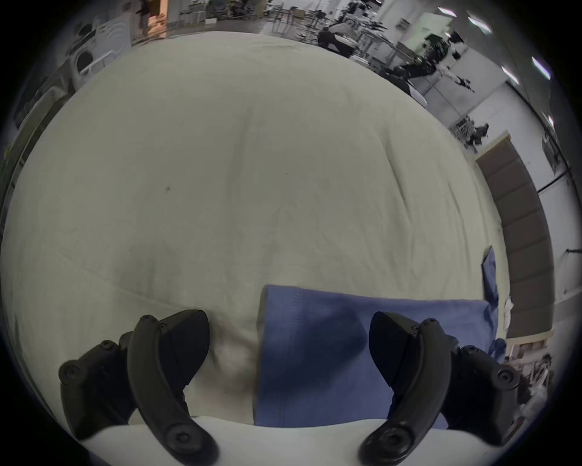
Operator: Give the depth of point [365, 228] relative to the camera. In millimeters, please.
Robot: Around 134 mm.
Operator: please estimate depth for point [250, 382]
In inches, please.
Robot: Around 3.0 in.
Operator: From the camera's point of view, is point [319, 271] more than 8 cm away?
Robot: Yes.
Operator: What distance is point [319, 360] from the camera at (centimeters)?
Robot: Around 9.1 cm.
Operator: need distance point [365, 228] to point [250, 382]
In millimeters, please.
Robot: Around 140 mm.
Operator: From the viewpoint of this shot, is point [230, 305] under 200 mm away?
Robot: Yes.
